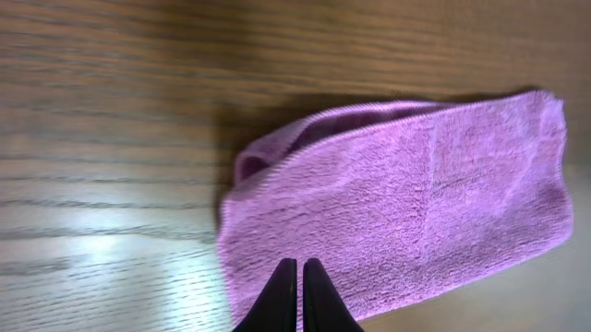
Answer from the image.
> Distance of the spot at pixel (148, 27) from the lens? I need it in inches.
It's about 5.3 in away.
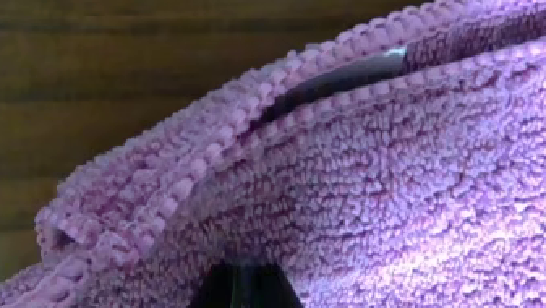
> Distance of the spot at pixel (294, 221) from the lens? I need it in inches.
It's about 3.6 in away.
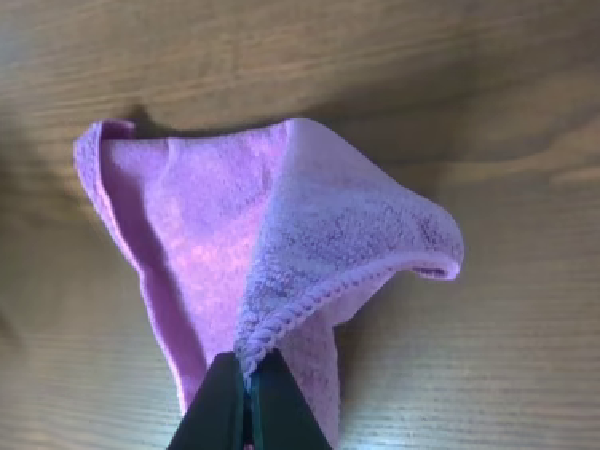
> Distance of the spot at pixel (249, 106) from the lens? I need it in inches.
It's about 12.6 in away.
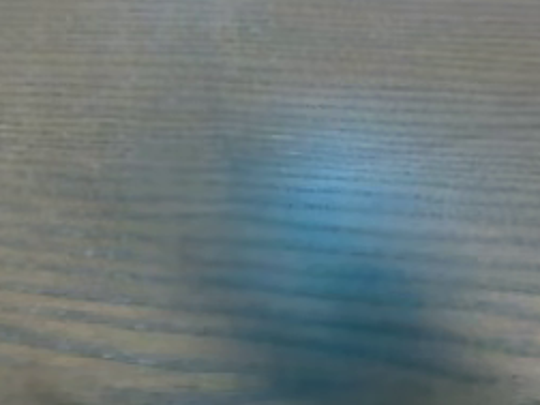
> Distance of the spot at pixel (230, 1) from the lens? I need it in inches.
It's about 10.0 in away.
